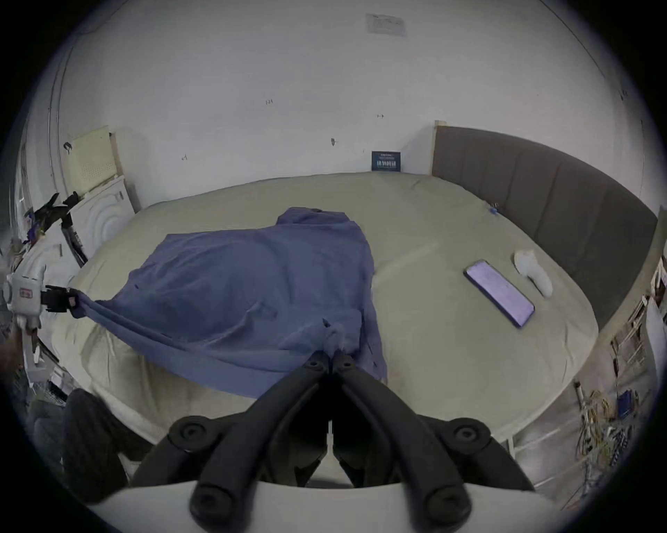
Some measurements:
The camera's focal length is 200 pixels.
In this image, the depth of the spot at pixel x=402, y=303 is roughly 11.8 inches.
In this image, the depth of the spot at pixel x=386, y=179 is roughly 33.7 inches.
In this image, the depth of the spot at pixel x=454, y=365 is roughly 8.3 inches.
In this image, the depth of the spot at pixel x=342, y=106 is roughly 33.1 inches.
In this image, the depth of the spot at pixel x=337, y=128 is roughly 36.3 inches.
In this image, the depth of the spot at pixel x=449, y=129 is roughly 28.4 inches.
